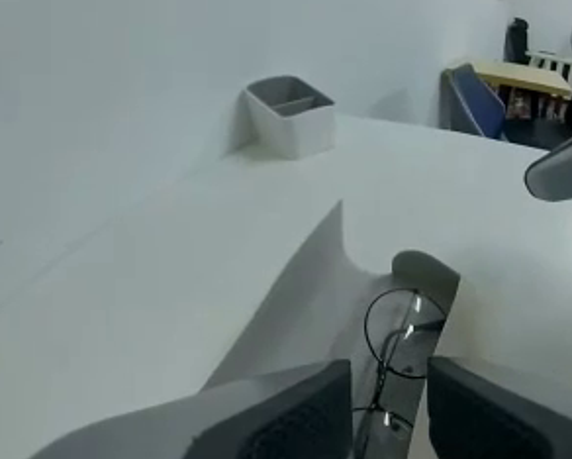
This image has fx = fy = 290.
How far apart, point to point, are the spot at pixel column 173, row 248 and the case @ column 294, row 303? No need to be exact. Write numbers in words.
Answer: Sixteen centimetres
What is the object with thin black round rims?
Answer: A pair of glasses
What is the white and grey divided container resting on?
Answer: The divided container is on the white table.
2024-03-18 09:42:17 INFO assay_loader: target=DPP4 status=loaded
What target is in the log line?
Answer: DPP4
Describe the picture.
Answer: A gripper reaches toward a pair of glasses in an open grey case on a white table, with a divided container near the wall and some furniture in the background.
